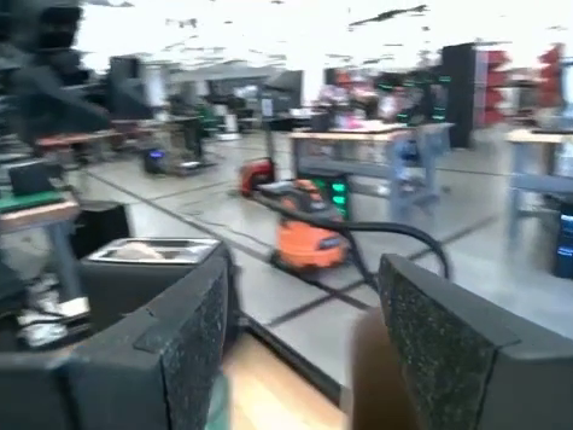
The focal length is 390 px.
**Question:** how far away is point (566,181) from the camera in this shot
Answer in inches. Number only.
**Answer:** 113.0

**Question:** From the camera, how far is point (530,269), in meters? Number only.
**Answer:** 2.876

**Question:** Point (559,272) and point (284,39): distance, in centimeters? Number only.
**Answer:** 456.9

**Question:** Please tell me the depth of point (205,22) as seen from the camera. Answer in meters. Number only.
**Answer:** 5.590

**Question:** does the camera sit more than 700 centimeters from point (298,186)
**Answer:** No

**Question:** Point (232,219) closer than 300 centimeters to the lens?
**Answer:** No

